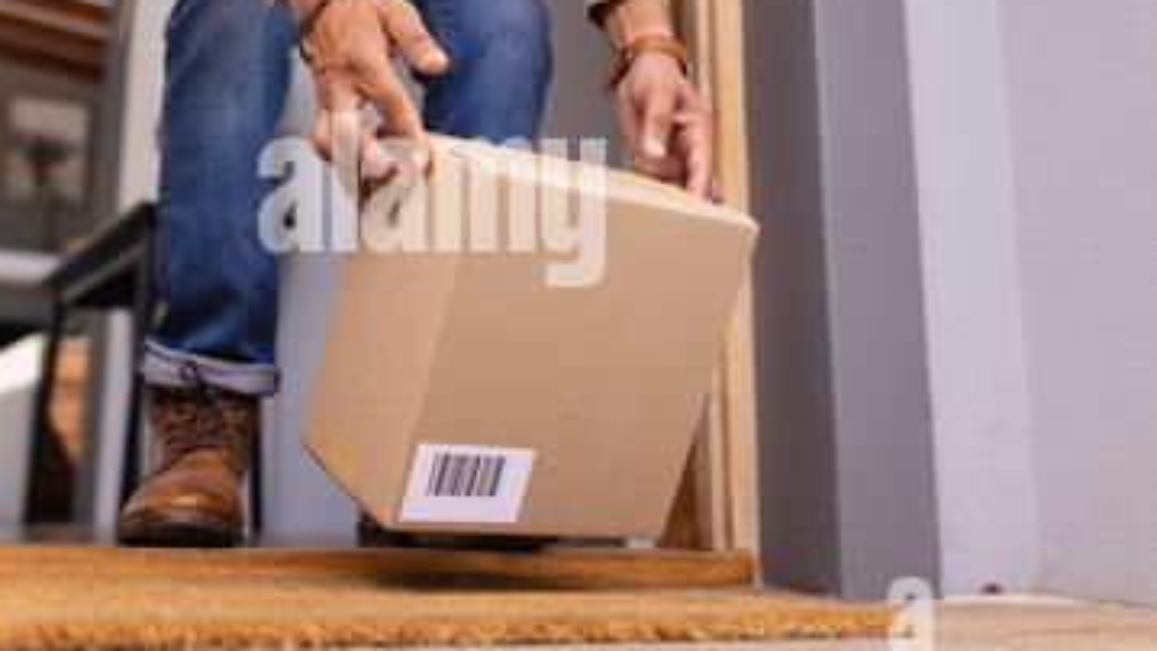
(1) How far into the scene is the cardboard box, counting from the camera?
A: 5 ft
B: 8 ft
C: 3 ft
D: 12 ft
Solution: A: 5 ft
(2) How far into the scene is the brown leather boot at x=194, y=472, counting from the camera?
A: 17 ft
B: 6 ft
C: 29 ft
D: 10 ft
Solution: B: 6 ft
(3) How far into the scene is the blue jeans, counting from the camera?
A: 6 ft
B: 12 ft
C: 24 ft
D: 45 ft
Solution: A: 6 ft
